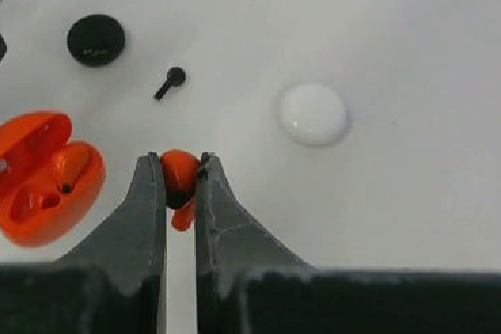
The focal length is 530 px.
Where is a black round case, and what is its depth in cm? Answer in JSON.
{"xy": [98, 38], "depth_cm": 43.9}
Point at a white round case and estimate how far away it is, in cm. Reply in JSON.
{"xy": [314, 114], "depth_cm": 38.4}
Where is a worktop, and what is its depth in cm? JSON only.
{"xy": [463, 50], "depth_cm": 42.1}
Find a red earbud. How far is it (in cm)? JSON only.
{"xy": [179, 167], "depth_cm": 13.1}
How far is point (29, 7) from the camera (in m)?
0.48
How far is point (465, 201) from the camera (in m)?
0.36
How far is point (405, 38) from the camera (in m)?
0.43
